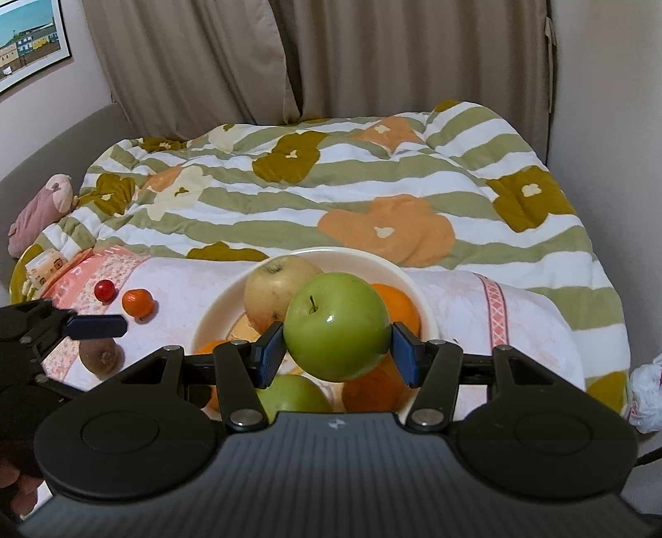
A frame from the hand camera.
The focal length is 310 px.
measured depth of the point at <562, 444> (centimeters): 3.9
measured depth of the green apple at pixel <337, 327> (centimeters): 11.8
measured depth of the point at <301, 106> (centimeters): 115.1
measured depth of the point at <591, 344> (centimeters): 32.0
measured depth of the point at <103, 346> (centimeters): 24.5
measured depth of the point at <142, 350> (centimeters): 27.3
